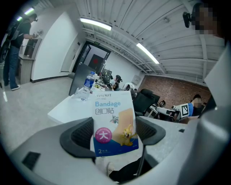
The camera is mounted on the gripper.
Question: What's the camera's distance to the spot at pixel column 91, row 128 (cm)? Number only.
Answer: 7.1

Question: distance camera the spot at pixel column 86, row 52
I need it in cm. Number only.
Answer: 300.3

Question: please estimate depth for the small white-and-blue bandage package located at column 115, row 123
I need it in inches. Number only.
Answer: 3.2

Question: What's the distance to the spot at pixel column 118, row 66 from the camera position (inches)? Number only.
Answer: 139.3

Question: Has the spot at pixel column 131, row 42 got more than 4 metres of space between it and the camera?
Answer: No.

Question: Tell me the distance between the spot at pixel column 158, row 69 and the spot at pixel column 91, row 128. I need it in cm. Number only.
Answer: 409.5

